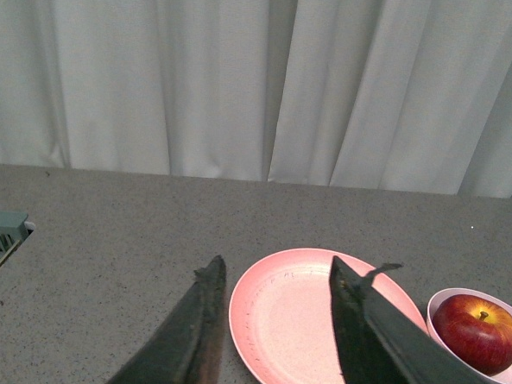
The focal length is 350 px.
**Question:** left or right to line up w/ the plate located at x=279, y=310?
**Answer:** right

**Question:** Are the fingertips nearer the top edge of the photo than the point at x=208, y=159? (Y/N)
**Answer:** N

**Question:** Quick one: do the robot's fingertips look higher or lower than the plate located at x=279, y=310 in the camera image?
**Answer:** higher

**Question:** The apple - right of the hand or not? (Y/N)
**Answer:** Y

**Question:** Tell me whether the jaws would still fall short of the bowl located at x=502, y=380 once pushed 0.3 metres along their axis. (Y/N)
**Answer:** N

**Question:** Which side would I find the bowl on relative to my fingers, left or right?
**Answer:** right

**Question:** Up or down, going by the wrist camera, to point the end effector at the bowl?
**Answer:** down

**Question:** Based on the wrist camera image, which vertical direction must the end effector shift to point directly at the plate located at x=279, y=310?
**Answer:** down

